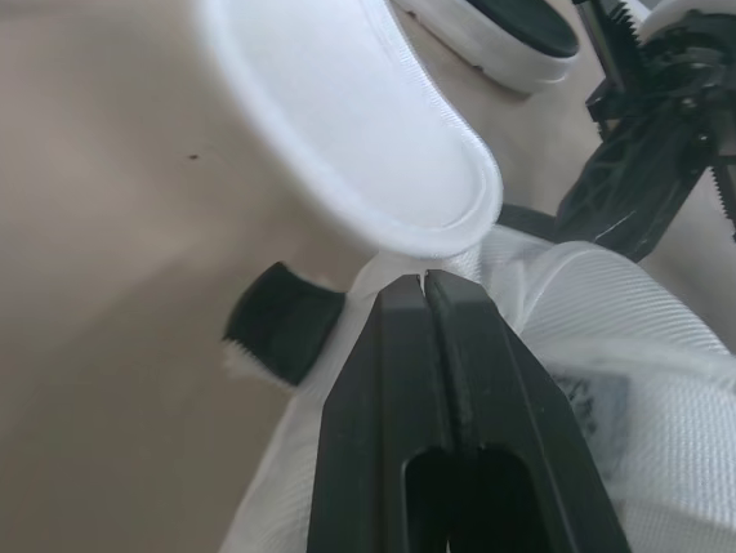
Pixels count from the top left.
Estimate how far from the lens the point at 581,299 is. [inches]
=> 4.1 inches
How much is the distance from the point at 368,334 to the point at 581,299, in inches?
=> 2.2 inches
what is distance of the point at 606,106 to the camera
[inches]
=> 7.6 inches
If I'm looking through this camera, how far away is the point at 190,159, in inches?
=> 6.3 inches
Looking at this photo, is the point at 511,286 farther from the camera than the point at 368,334? (Y/N)
=> Y
How far is it from the point at 618,204 over to the point at 606,106, in inches?
=> 2.3 inches
Camera distance of the point at 286,378, in inches?
=> 3.9 inches
